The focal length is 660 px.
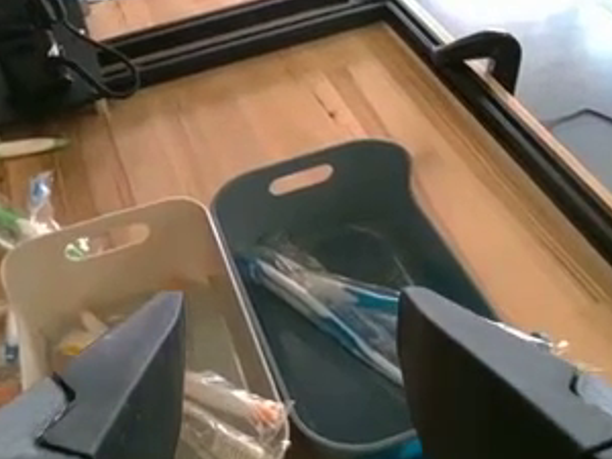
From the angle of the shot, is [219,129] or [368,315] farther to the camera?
[219,129]

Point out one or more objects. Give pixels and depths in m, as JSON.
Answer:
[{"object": "bins", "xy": [264, 384], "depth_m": 0.363}]

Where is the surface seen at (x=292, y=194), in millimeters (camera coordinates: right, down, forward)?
(-10, -25, 472)

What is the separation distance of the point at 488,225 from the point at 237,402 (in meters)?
0.263

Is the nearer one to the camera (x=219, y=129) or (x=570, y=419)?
(x=570, y=419)

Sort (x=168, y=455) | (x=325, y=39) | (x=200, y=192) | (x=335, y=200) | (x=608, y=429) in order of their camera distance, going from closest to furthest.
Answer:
(x=608, y=429) → (x=168, y=455) → (x=335, y=200) → (x=200, y=192) → (x=325, y=39)

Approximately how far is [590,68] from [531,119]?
5.121 ft

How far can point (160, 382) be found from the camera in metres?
0.083

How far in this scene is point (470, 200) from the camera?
0.533 meters

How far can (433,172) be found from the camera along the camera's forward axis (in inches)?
21.78

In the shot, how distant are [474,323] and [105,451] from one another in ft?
0.172

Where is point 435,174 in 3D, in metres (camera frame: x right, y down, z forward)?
(0.104, -0.046, 0.551)

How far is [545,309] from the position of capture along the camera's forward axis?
0.467 metres

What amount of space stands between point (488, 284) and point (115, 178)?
0.313 meters

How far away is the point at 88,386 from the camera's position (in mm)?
69

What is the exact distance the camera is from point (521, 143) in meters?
0.555

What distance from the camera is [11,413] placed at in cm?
6.3

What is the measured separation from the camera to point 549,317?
18.26 inches
